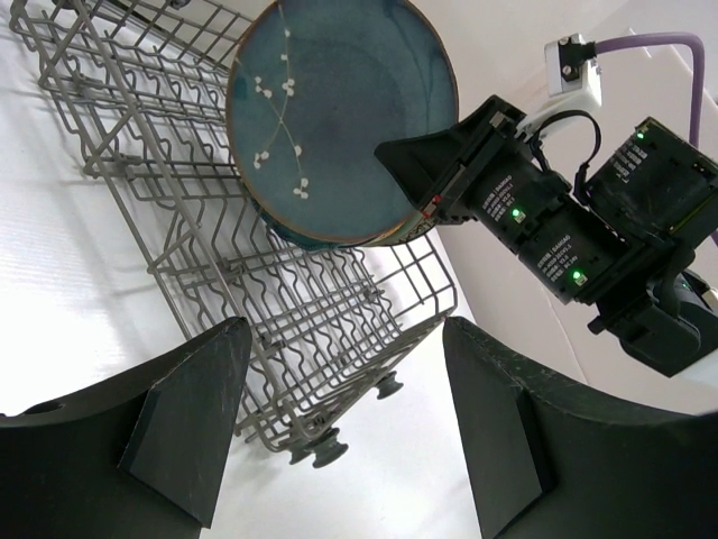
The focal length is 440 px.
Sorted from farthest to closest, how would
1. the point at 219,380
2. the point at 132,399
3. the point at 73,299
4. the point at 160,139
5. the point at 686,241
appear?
the point at 160,139
the point at 73,299
the point at 686,241
the point at 219,380
the point at 132,399

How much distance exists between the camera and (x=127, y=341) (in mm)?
326

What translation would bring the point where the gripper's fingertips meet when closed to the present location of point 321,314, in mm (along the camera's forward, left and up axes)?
(370, 42, -30)

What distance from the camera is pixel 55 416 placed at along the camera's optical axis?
0.218 ft

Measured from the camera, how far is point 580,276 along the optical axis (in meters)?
0.287

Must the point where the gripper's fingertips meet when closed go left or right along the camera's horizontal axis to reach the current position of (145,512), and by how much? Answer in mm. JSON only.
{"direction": "left", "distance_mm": 33}

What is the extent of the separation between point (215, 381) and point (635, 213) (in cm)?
25.9

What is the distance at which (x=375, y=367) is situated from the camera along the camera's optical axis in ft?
1.573

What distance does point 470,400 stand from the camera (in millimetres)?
115

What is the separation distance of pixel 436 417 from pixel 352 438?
0.643ft

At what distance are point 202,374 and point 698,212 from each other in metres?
0.283

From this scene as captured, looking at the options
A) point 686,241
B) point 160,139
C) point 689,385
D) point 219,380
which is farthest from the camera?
point 689,385

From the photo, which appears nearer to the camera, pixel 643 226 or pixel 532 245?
pixel 643 226

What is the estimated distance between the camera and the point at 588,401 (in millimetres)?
75

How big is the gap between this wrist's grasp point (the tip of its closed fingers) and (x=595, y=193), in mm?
206

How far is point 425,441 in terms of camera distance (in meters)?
0.570

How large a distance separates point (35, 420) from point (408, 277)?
0.697 m

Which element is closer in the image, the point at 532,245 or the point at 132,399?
the point at 132,399

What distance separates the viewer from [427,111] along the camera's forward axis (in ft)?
1.172

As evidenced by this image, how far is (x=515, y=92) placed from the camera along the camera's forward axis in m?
0.917

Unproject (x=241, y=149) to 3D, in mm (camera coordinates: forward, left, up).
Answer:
(401, 110, 115)

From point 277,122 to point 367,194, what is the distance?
10.7 cm

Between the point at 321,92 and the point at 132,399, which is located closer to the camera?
the point at 132,399

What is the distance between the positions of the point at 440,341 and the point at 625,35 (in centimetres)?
70.2

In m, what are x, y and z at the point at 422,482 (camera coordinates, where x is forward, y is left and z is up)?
(0.526, -0.072, -0.248)

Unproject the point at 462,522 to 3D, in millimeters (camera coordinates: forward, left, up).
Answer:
(550, -127, -311)

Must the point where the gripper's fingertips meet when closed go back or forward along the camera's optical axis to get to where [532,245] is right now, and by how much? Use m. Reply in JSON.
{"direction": "forward", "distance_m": 0.151}
